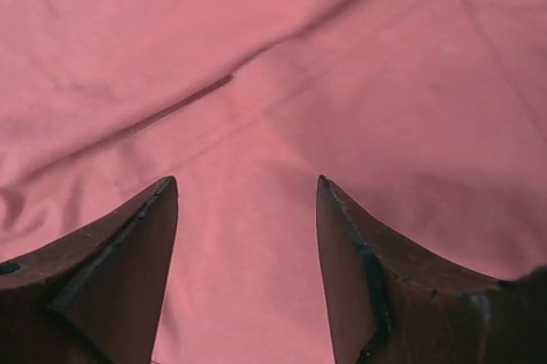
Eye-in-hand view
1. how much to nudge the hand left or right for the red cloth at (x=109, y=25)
About 0.070 m left.
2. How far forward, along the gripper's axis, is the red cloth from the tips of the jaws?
I'd say 0.101 m.
